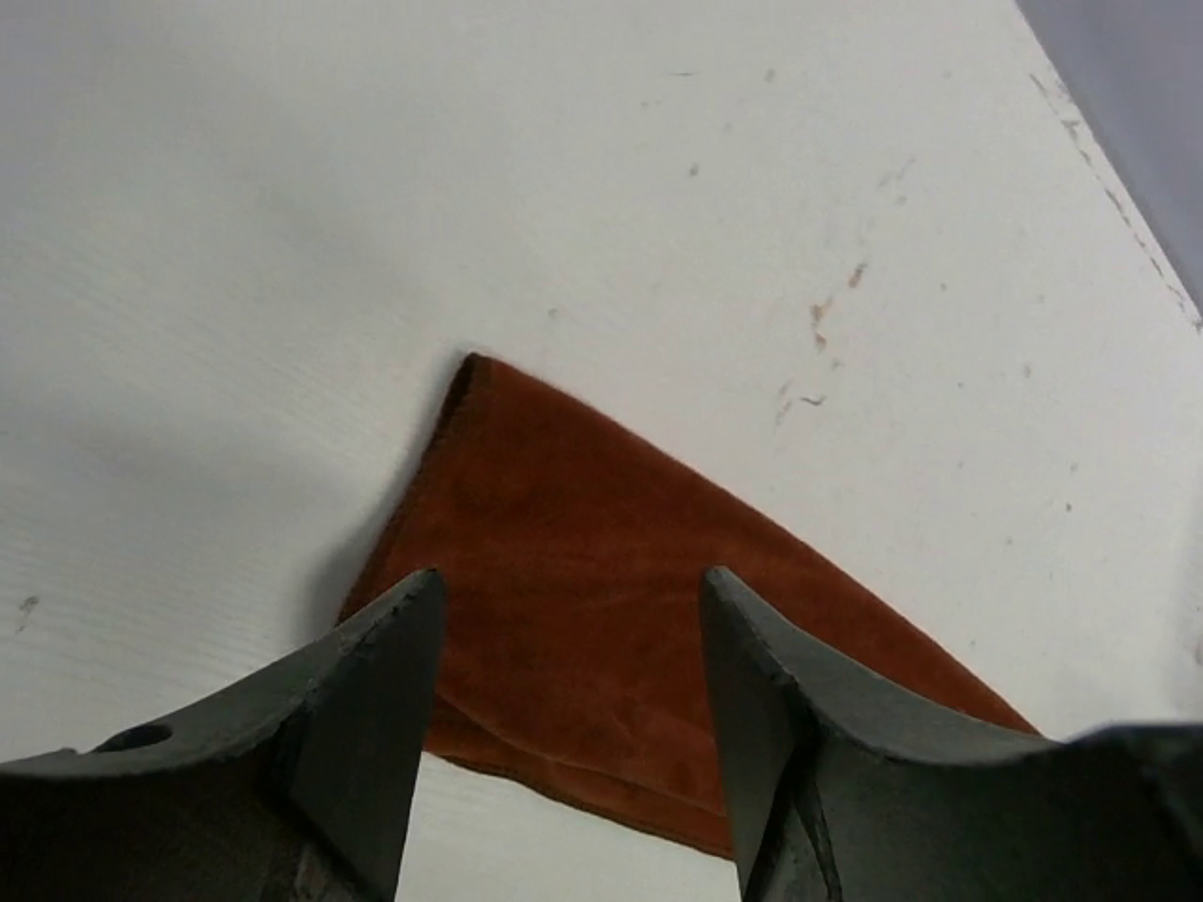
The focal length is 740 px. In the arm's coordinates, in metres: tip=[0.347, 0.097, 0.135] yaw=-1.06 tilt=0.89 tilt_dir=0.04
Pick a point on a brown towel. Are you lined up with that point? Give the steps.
Brown towel: at (570, 536)
Spot straight below the gripper: (413, 505)
Error right in the image ≈ 0.061 m
Error up in the image ≈ -0.017 m
Image right, in the arm's axes = (cos(yaw), sin(yaw)) = (cos(-1.06), sin(-1.06)) = (0.489, -0.872)
Image up, in the arm's axes = (-sin(yaw), cos(yaw)) = (0.872, 0.489)
Move = error right × image right + error up × image up = 0.061 × (0.489, -0.872) + (-0.017) × (0.872, 0.489) = (0.015, -0.062) m
New position = tip + move = (0.347, 0.097) + (0.015, -0.062) = (0.362, 0.035) m
Distance to move = √(0.015² + (-0.062)²) = 0.064 m
Lined up (within 0.02 m)? 0.064 ≥ 0.02, so no
